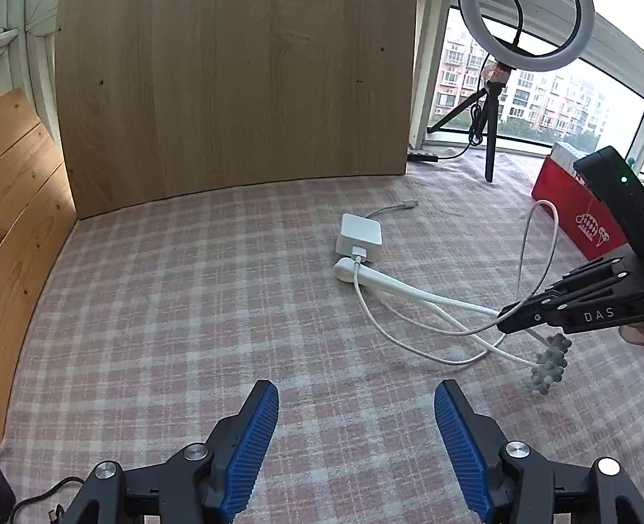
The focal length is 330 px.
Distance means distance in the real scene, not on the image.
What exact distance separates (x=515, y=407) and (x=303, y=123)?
43.9 cm

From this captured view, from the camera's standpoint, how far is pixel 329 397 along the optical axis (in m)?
0.24

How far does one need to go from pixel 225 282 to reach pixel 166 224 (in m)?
0.16

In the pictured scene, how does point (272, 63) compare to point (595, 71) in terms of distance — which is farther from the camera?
point (595, 71)

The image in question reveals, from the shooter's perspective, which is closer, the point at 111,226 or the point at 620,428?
the point at 620,428

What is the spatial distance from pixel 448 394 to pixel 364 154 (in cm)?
44.7

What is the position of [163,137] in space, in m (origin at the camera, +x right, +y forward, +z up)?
(-0.232, 0.414, 0.184)

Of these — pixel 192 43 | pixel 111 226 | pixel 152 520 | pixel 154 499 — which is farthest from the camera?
pixel 111 226

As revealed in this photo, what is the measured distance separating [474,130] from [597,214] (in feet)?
0.86

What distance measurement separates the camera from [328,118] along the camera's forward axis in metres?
0.45

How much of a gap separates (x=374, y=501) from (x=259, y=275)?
0.789 ft

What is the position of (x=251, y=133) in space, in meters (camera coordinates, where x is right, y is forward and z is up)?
(-0.103, 0.442, 0.186)

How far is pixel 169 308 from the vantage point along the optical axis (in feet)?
1.00

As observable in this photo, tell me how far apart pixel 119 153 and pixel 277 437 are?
444mm

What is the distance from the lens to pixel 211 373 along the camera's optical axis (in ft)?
0.84

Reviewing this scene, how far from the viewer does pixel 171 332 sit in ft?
0.94

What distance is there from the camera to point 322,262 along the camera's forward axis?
0.36 meters

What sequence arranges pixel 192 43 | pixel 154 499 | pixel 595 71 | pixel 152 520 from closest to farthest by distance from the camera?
pixel 154 499 → pixel 152 520 → pixel 192 43 → pixel 595 71

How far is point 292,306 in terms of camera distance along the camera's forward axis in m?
0.31

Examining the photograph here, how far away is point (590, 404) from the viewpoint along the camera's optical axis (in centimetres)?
21.7

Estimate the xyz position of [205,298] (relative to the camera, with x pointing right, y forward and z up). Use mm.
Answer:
(-119, 318, -34)

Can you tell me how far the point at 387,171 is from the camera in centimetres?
50.8

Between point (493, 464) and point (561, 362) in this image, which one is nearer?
point (493, 464)
